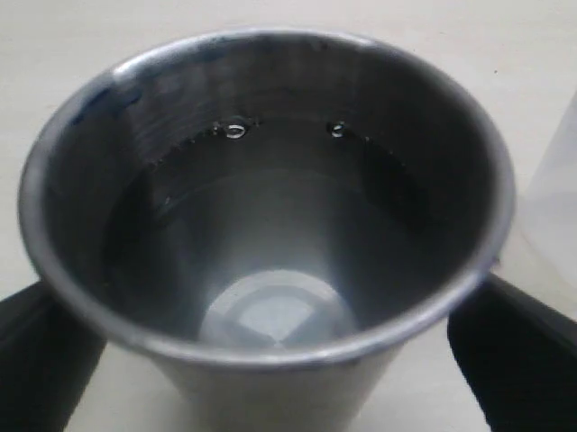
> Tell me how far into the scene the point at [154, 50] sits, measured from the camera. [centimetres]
around 10.4 cm
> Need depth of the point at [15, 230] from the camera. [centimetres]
around 22.3 cm
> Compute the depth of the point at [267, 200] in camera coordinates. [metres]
around 0.144 m
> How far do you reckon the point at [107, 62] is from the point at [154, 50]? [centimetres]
around 26.2 cm
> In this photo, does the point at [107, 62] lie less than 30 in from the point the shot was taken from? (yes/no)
yes
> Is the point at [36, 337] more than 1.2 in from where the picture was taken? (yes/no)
yes
